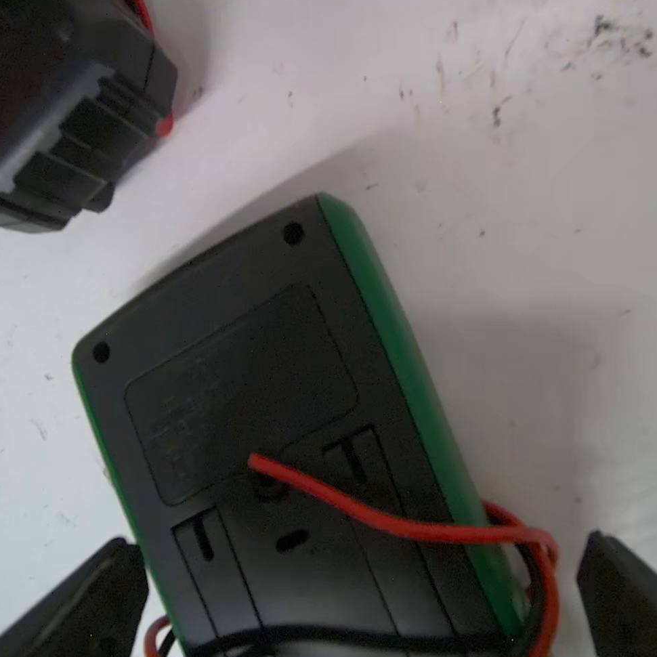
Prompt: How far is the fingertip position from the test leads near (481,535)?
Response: 2.7 cm.

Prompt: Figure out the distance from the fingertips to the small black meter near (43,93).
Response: 12.5 cm.

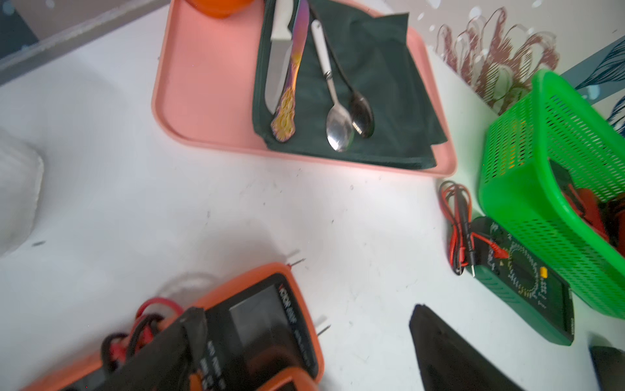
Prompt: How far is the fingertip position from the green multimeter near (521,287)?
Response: 32.0 cm.

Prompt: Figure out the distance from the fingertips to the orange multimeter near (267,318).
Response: 6.0 cm.

